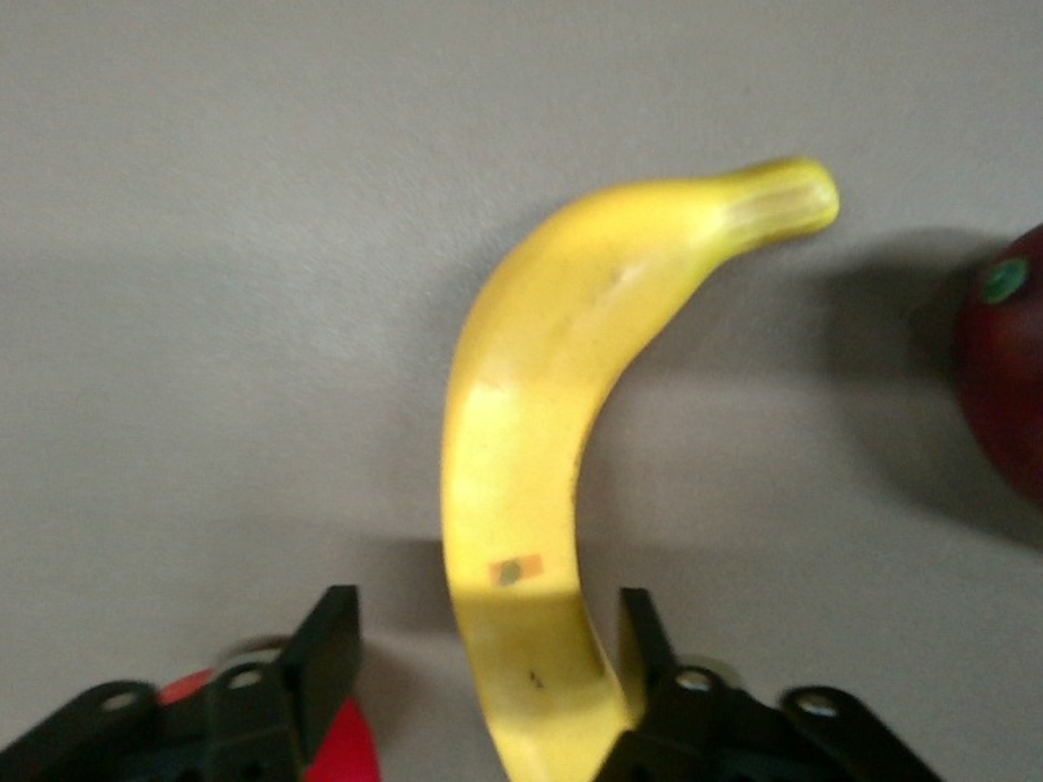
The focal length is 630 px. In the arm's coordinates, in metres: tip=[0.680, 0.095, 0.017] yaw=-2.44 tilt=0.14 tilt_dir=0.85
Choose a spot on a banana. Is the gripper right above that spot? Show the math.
Banana: at (603, 276)
Spot straight below the gripper: (487, 636)
Offset right in the image: about 0.031 m
Offset up in the image: about 0.091 m
Image right, in the arm's axes = (cos(yaw), sin(yaw)) = (cos(-2.44), sin(-2.44)) = (-0.764, -0.645)
Image up, in the arm's axes = (-sin(yaw), cos(yaw)) = (0.645, -0.764)
Move = offset right * image right + offset up * image up = 0.031 * (-0.764, -0.645) + 0.091 * (0.645, -0.764) = (0.035, -0.090) m
Goal = tip + move = (0.680, 0.095) + (0.035, -0.090) = (0.715, 0.005) m
Distance to move = sqrt(0.035^2 + (-0.090)^2) = 0.097 m
Lined up (within 0.02 m)? 0.097 >= 0.02, so no
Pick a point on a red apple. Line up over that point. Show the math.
Red apple: at (1001, 313)
Spot straight below the gripper: (487, 636)
Offset right in the image: about 0.109 m
Offset up in the image: about 0.081 m
Image right, in the arm's axes = (cos(yaw), sin(yaw)) = (cos(-2.44), sin(-2.44)) = (-0.764, -0.645)
Image up, in the arm's axes = (-sin(yaw), cos(yaw)) = (0.645, -0.764)
Move = offset right * image right + offset up * image up = 0.109 * (-0.764, -0.645) + 0.081 * (0.645, -0.764) = (-0.031, -0.132) m
Goal = tip + move = (0.680, 0.095) + (-0.031, -0.132) = (0.649, -0.037) m
Distance to move = sqrt((-0.031)^2 + (-0.132)^2) = 0.136 m
Already lined up (within 0.02 m)? 0.136 >= 0.02, so no
